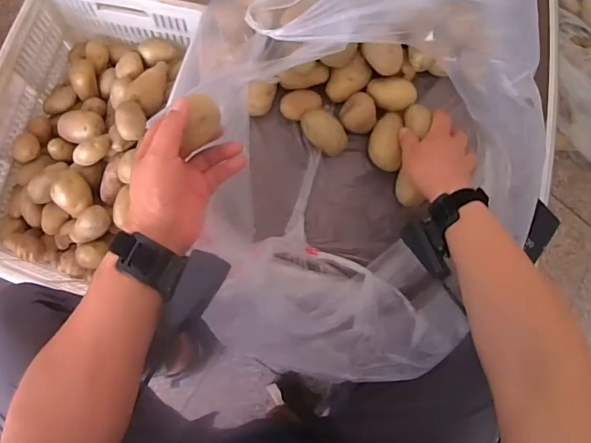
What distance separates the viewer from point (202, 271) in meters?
0.40

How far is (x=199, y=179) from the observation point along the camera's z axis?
0.47 meters

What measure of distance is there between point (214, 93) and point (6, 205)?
18.59 inches

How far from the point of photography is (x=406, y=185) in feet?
1.98

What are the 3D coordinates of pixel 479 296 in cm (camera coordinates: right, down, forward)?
(17.4, 6.9, 43.2)

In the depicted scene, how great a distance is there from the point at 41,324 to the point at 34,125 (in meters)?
0.51

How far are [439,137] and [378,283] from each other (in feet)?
0.64

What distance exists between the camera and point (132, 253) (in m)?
0.39

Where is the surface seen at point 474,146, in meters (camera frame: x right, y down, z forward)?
(0.244, -0.099, 0.627)

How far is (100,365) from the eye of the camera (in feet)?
1.16

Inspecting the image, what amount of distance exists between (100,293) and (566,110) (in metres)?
0.98

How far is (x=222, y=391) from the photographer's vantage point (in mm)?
866

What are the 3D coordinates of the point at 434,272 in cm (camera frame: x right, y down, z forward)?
(15.4, 5.6, 52.2)

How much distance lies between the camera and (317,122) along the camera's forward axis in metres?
0.61

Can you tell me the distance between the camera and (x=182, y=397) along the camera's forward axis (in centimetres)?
87.4

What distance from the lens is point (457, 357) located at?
50.3cm
